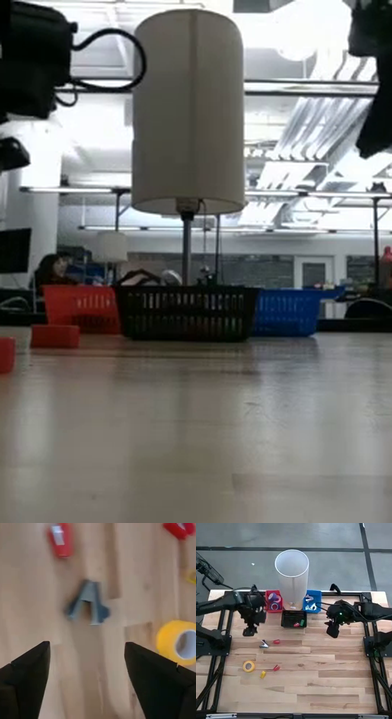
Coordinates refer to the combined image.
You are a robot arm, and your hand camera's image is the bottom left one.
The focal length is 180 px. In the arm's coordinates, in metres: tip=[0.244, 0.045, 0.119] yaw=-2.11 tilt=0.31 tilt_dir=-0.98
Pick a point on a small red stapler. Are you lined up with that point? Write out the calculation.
Small red stapler: pixel (61, 540)
Spot straight below the gripper: (68, 631)
Offset right in the image ≈ -0.009 m
Offset up in the image ≈ 0.108 m
Image right, in the arm's axes = (cos(yaw), sin(yaw)) = (cos(-2.11), sin(-2.11)) = (-0.513, -0.858)
Image up, in the arm's axes = (-sin(yaw), cos(yaw)) = (0.858, -0.513)
Move = offset right × image right + offset up × image up = -0.009 × (-0.513, -0.858) + 0.108 × (0.858, -0.513) = (0.097, -0.048) m
Goal = tip + move = (0.244, 0.045) + (0.097, -0.048) = (0.341, -0.003) m
Distance to move = √(0.097² + (-0.048)²) = 0.108 m
Lined up (within 0.02 m)? 0.108 ≥ 0.02, so no
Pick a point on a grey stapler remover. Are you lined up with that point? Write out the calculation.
Grey stapler remover: pixel (89, 592)
Spot straight below the gripper: (68, 631)
Offset right in the image ≈ 0.024 m
Offset up in the image ≈ 0.049 m
Image right, in the arm's axes = (cos(yaw), sin(yaw)) = (cos(-2.11), sin(-2.11)) = (-0.513, -0.858)
Image up, in the arm's axes = (-sin(yaw), cos(yaw)) = (0.858, -0.513)
Move = offset right × image right + offset up × image up = 0.024 × (-0.513, -0.858) + 0.049 × (0.858, -0.513) = (0.030, -0.046) m
Goal = tip + move = (0.244, 0.045) + (0.030, -0.046) = (0.274, -0.001) m
Distance to move = √(0.030² + (-0.046)²) = 0.055 m
Lined up (within 0.02 m)? 0.055 ≥ 0.02, so no
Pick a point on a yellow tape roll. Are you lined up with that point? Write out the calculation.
Yellow tape roll: pixel (181, 642)
Spot straight below the gripper: (68, 631)
Offset right in the image ≈ 0.160 m
Offset up in the image ≈ -0.020 m
Image right, in the arm's axes = (cos(yaw), sin(yaw)) = (cos(-2.11), sin(-2.11)) = (-0.513, -0.858)
Image up, in the arm's axes = (-sin(yaw), cos(yaw)) = (0.858, -0.513)
Move = offset right × image right + offset up × image up = 0.160 × (-0.513, -0.858) + (-0.020) × (0.858, -0.513) = (-0.099, -0.127) m
Goal = tip + move = (0.244, 0.045) + (-0.099, -0.127) = (0.145, -0.082) m
Distance to move = √((-0.099)² + (-0.127)²) = 0.161 m
Lined up (within 0.02 m)? 0.161 ≥ 0.02, so no
